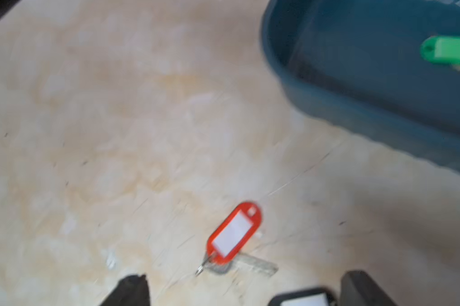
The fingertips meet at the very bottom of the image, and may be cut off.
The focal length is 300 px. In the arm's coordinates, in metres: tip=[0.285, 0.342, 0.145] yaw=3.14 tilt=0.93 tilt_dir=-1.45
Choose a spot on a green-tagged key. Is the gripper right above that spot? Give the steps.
Green-tagged key: at (442, 49)
Going straight down, the gripper lands at: (273, 292)
Error right in the image ≈ 0.146 m
Error up in the image ≈ 0.166 m
Image right, in the arm's axes = (cos(yaw), sin(yaw)) = (cos(3.14), sin(3.14)) = (-1.000, 0.002)
Image up, in the arm's axes = (-sin(yaw), cos(yaw)) = (-0.002, -1.000)
Move = error right × image right + error up × image up = 0.146 × (-1.000, 0.002) + 0.166 × (-0.002, -1.000) = (-0.146, -0.166) m
Goal = tip + move = (0.285, 0.342) + (-0.146, -0.166) = (0.139, 0.176) m
Length of the move = √((-0.146)² + (-0.166)²) = 0.221 m
Lined up (within 0.02 m)? 0.221 ≥ 0.02, so no
